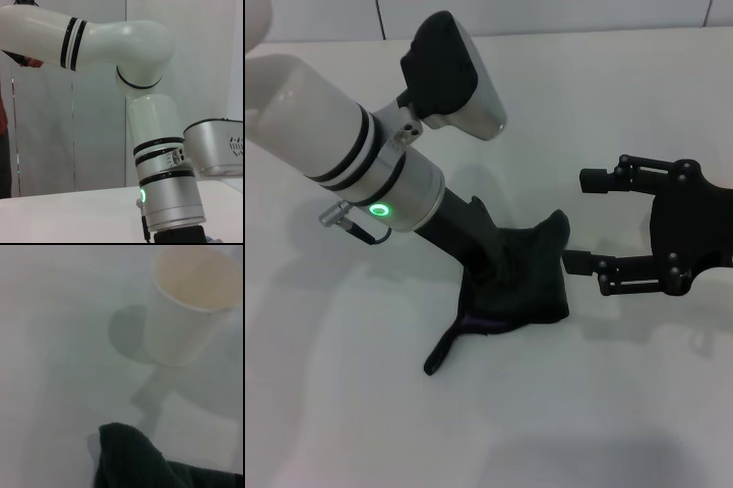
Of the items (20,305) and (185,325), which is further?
(20,305)

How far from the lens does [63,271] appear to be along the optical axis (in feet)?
1.037

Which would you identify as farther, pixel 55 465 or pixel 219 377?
pixel 219 377

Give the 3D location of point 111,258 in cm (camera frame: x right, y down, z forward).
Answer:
(-1.1, -11.7, 33.7)

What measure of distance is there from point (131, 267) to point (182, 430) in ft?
0.616

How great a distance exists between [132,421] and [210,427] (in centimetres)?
6.2

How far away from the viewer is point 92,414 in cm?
23.3

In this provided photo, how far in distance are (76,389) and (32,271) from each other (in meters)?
0.142

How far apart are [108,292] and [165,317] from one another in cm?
10.8

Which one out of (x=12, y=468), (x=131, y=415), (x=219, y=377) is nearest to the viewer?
(x=12, y=468)

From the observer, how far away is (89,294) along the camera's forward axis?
0.303 metres

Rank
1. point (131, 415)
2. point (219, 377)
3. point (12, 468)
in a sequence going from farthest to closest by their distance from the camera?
point (219, 377), point (131, 415), point (12, 468)

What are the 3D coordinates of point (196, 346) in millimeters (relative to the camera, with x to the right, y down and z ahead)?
(59, -15, 244)

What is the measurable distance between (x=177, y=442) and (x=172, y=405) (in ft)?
0.101

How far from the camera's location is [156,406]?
0.245 m

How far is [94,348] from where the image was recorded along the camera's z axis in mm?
267

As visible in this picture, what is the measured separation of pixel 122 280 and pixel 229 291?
0.126 m

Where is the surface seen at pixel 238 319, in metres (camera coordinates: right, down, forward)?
(0.117, -0.047, 0.313)

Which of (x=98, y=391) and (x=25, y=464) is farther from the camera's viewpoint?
(x=98, y=391)

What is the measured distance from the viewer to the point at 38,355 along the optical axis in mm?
255

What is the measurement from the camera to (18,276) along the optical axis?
0.302m

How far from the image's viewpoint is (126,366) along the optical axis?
0.859 ft

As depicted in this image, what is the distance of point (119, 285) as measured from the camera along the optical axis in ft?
1.036
